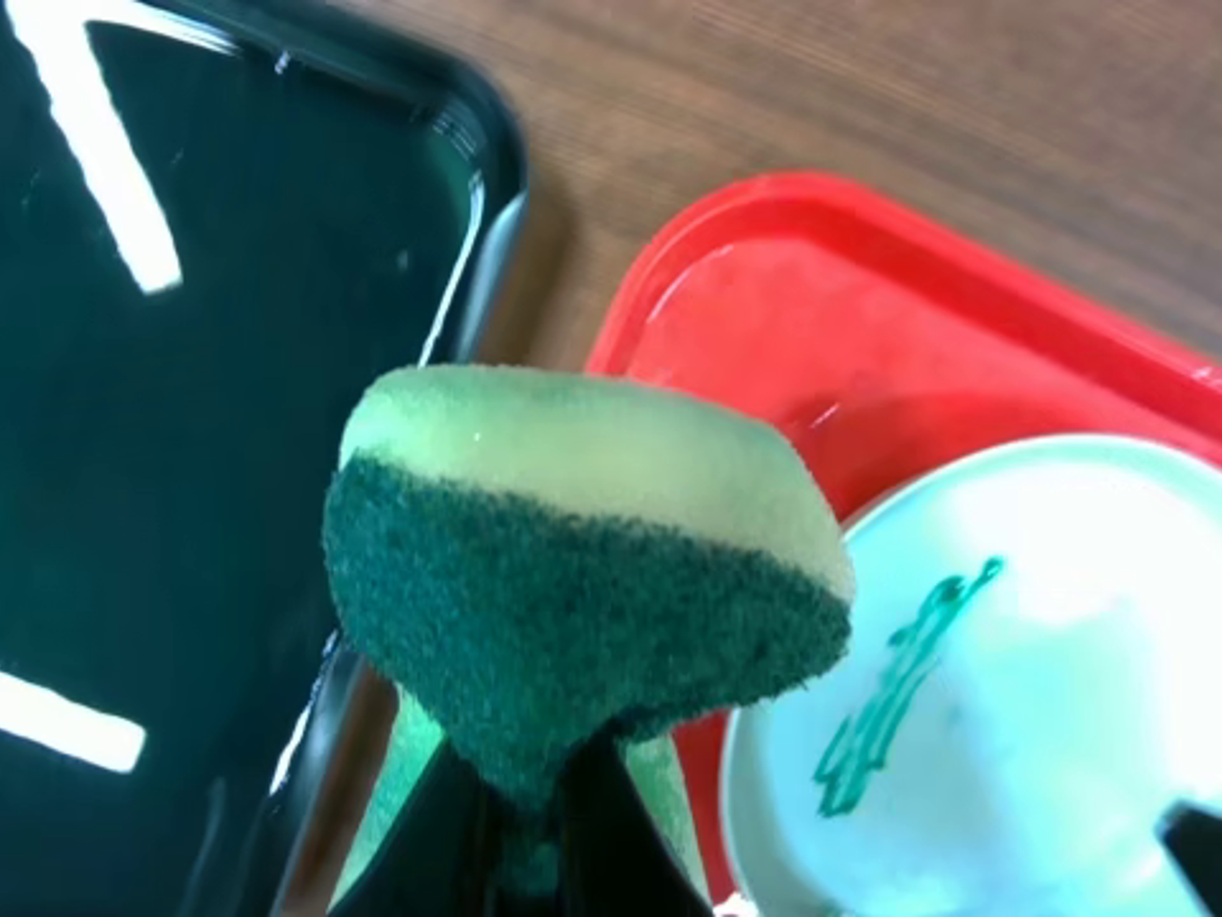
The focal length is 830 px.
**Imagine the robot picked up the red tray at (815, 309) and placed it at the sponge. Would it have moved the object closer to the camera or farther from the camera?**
Closer.

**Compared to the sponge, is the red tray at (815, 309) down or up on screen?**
Up.

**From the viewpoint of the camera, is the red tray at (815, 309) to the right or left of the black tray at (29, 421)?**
Right.

